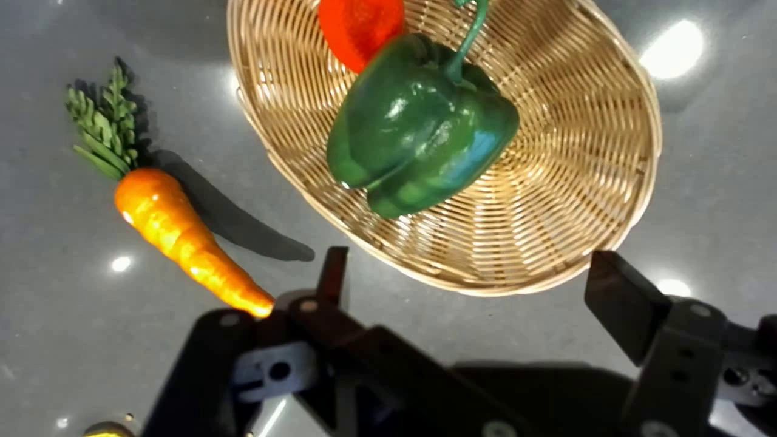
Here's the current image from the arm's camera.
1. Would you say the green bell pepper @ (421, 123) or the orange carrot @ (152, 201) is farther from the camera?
The orange carrot is the farther one.
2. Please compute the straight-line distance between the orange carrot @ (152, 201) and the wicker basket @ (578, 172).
It's about 10.1 inches.
